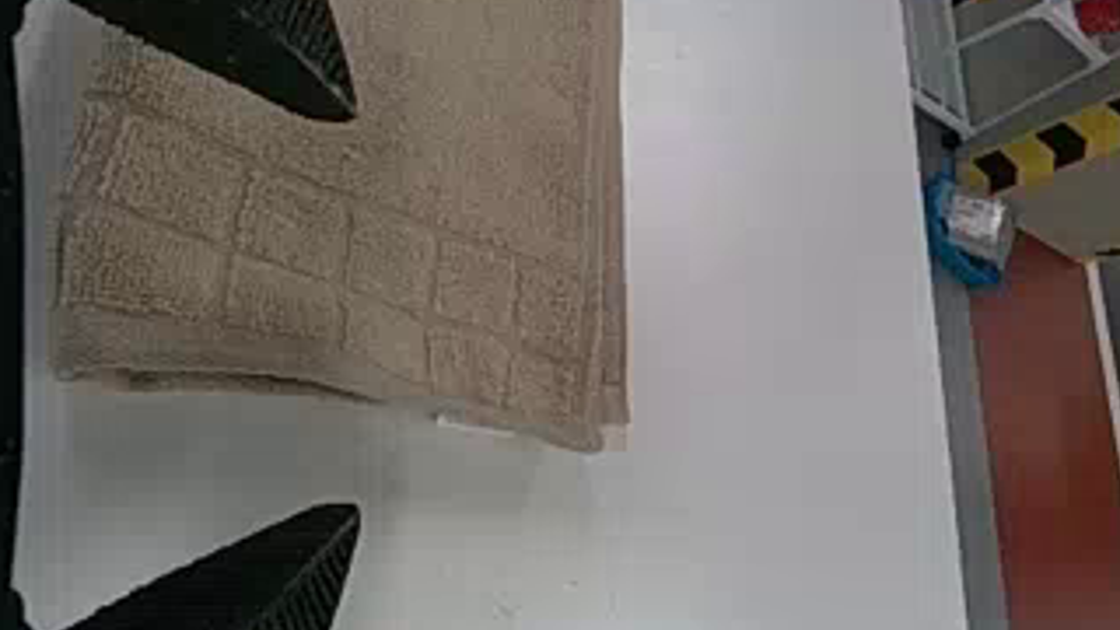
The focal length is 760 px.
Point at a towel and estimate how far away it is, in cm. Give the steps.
Pixel: (372, 260)
Opposite edges: (71, 171), (621, 171)
Span in pixels = 621 - 71 = 550 px
Actual span ≈ 17.2 cm
Depth = focal length * actual span / span in pixels = 760 * 17.2 / 550 = 23.8 cm
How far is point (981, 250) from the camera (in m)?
2.013
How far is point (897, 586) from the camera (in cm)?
35.2
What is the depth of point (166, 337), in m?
0.174
